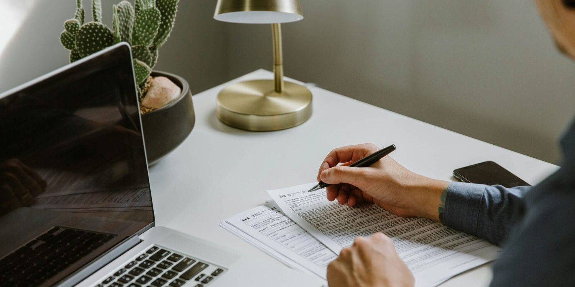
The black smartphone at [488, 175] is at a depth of 1063 mm.
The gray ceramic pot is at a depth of 1052 mm.
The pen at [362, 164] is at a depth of 1018 mm.
